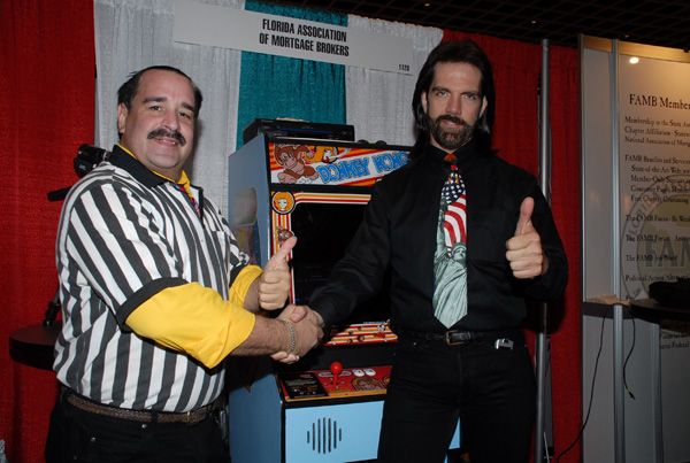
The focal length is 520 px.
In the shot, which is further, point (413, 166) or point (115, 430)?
point (413, 166)

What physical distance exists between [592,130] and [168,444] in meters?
3.05

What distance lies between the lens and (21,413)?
2.69m

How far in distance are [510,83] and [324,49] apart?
1.41 metres

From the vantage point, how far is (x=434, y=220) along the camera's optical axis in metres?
2.03

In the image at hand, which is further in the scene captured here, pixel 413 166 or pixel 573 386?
pixel 573 386

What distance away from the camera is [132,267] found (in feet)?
4.62

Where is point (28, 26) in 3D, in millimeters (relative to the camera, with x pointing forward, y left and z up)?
(2750, 1683, 1087)

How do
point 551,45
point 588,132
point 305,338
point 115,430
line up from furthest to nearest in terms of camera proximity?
point 551,45 > point 588,132 > point 305,338 > point 115,430

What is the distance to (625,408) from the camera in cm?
330

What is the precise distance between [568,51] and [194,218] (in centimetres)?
338

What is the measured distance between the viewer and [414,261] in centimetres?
199

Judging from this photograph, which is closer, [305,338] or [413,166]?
[305,338]

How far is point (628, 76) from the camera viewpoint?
3.35 meters

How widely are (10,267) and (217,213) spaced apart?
1364 mm

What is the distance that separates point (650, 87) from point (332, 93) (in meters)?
2.08

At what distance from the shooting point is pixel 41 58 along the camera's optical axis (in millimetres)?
2783

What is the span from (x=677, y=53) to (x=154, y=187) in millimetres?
3514

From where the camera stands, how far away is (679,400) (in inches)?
134

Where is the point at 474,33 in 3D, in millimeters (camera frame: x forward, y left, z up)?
(3746, -936, 1431)

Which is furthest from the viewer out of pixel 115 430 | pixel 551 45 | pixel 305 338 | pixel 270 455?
pixel 551 45

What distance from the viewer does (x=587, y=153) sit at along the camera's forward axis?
10.9 feet

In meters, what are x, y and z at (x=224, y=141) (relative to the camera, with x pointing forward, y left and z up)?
(3.23, 0.75, 0.56)
